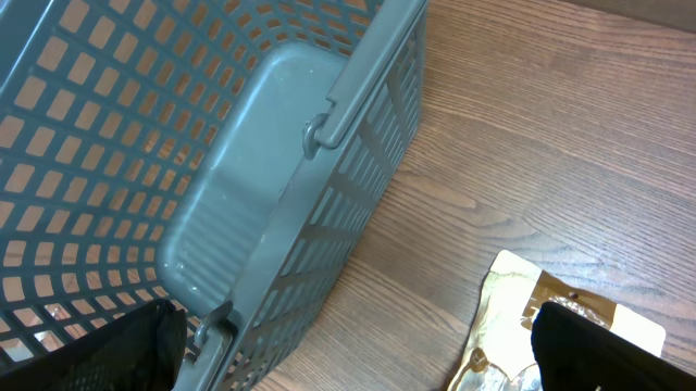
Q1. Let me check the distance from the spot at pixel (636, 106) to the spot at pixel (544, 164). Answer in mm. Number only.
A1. 107

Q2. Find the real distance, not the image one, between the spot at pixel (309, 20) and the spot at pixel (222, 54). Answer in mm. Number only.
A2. 107

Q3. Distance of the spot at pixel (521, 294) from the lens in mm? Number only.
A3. 346

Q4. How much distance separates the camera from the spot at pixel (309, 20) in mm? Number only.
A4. 392

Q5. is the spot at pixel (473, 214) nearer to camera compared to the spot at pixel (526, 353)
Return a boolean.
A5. false

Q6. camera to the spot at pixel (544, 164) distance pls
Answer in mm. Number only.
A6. 377

